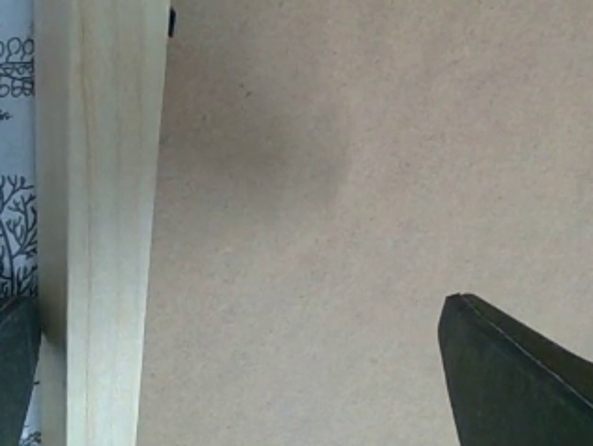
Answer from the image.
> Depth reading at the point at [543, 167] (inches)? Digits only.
8.3
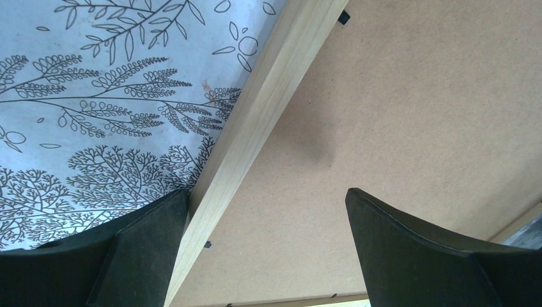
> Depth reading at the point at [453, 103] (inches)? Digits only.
6.9
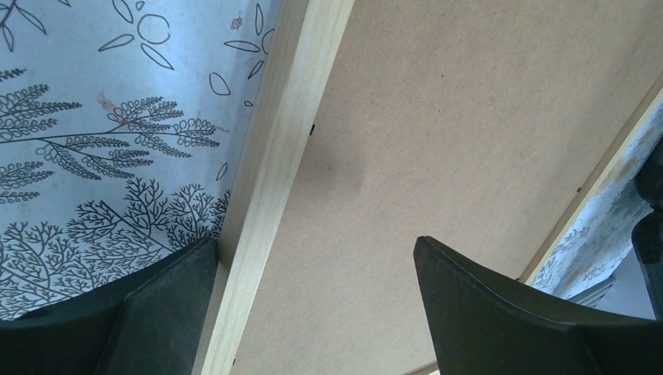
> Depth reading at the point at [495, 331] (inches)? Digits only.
3.2
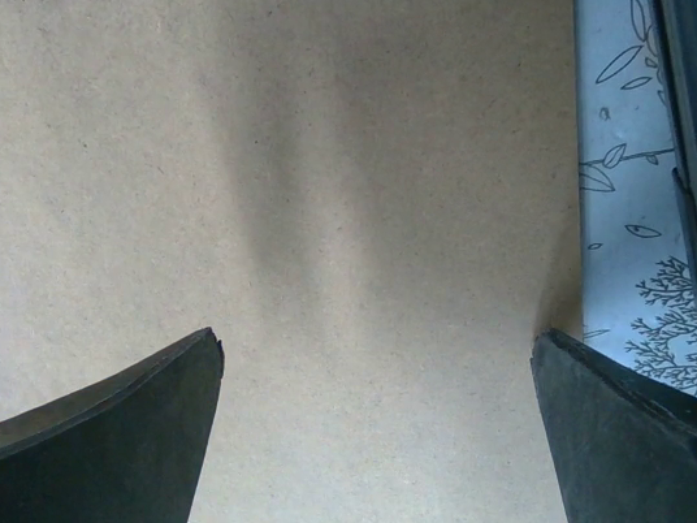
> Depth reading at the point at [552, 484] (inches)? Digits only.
6.8
